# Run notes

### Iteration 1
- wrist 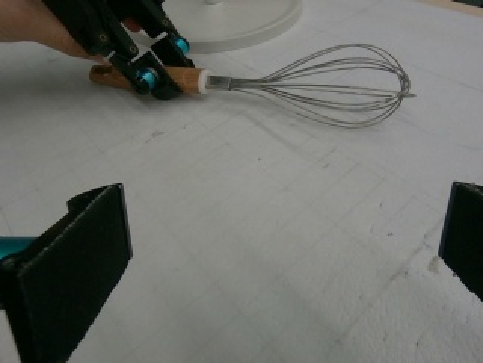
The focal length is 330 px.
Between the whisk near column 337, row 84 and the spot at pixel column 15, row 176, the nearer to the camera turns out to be the spot at pixel column 15, row 176.
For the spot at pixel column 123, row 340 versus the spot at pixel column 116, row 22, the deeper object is the spot at pixel column 116, row 22.
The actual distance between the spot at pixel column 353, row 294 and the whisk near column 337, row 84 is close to 18 cm.
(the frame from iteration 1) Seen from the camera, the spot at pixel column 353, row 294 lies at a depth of 15 cm.

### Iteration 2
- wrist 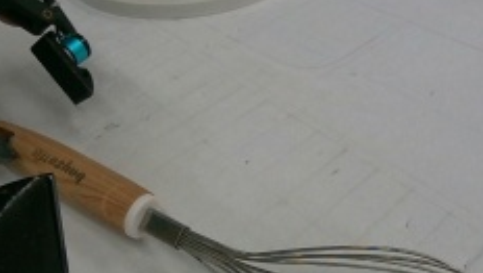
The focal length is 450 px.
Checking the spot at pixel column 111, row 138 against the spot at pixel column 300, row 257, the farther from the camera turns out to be the spot at pixel column 111, row 138.

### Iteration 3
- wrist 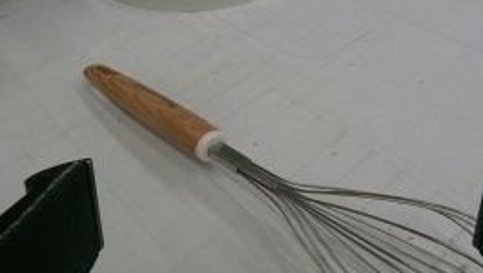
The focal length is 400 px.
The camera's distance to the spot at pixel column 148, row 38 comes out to 31 cm.
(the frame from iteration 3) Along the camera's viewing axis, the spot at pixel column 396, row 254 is 17 cm out.
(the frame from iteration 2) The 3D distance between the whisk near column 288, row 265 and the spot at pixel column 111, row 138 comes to 12 cm.
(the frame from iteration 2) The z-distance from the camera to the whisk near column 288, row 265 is 18 cm.
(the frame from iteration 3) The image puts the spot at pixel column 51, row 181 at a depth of 7 cm.
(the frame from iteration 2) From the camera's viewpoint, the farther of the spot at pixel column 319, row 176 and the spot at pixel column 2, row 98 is the spot at pixel column 2, row 98.
